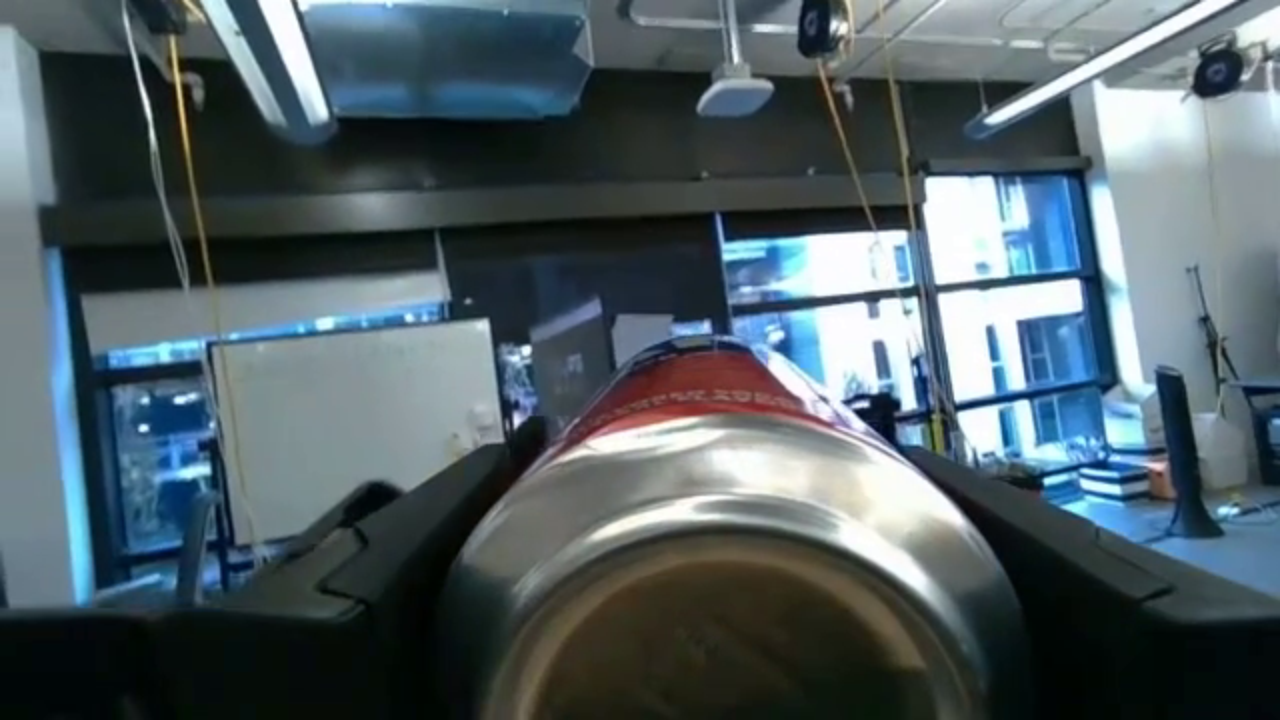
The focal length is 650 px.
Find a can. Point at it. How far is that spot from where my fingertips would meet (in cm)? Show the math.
Where the fingertips would meet: at (715, 470), depth ≈ 10.9 cm
Can: at (723, 567), depth ≈ 6.5 cm
Forward = object depth - fingertip depth = 6.5 - 10.9 = -4.4 cm
Right of the fingertips ≈ -0.4 cm
Down from the fingertips ≈ 0.2 cm
Total distance = √(forward² + right² + down²) = √((-4.4)² + (-0.4)² + 0.2²) = 4.4 cm
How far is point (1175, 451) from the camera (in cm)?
367.9
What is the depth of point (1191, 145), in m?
4.060
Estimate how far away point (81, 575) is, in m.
2.640
